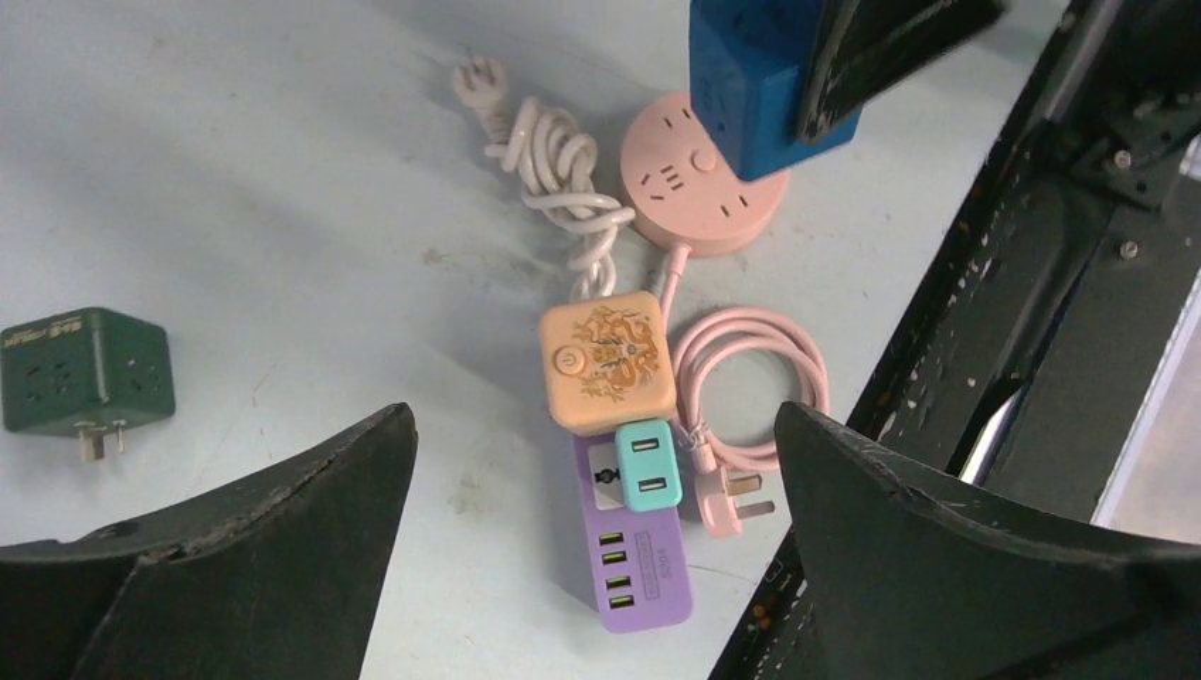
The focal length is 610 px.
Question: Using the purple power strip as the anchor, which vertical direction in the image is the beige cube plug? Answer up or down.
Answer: Up

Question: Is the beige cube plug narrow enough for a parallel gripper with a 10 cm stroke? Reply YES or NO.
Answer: YES

